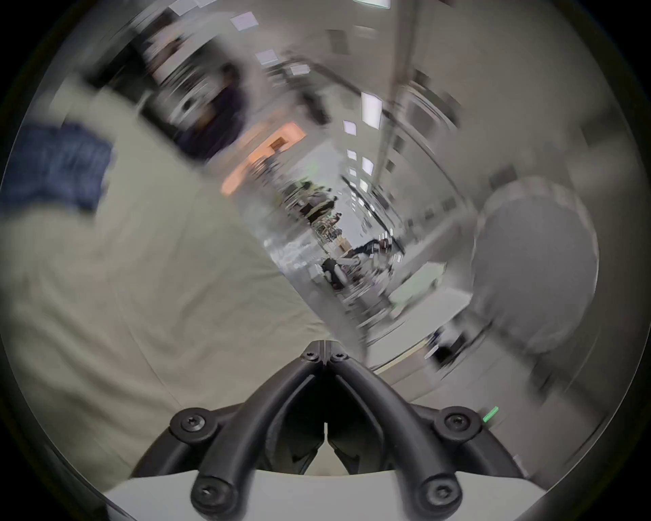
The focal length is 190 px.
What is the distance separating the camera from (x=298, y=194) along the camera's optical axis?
20.135ft

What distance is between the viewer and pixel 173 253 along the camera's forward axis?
351 millimetres

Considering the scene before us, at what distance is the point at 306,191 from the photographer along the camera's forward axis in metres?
6.121

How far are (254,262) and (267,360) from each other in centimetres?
40.6

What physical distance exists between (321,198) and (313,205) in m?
0.353

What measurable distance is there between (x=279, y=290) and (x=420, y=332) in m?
2.475

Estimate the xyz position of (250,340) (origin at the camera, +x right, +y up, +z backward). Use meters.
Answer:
(-0.201, -0.210, -0.457)

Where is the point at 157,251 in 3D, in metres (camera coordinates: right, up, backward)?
(-0.358, 0.020, -0.306)

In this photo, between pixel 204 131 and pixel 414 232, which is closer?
pixel 204 131

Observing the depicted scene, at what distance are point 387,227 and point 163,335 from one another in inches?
238.80

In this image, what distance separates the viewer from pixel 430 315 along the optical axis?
2783mm

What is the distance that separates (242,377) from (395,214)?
6101 millimetres

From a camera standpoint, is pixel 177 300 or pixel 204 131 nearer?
pixel 177 300

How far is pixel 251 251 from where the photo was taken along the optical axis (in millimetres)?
765

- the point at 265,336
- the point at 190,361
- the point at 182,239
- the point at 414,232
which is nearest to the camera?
the point at 190,361

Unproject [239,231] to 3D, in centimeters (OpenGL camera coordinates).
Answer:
(-36.5, 12.5, -75.3)

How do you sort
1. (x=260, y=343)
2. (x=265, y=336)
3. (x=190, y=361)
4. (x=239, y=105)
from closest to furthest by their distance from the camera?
1. (x=190, y=361)
2. (x=260, y=343)
3. (x=265, y=336)
4. (x=239, y=105)

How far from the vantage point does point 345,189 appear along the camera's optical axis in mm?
5930

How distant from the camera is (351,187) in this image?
5.881 m

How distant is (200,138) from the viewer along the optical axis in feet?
2.495

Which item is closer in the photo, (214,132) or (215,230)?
(215,230)

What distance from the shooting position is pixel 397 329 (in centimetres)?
309.8

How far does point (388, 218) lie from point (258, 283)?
5.703 m
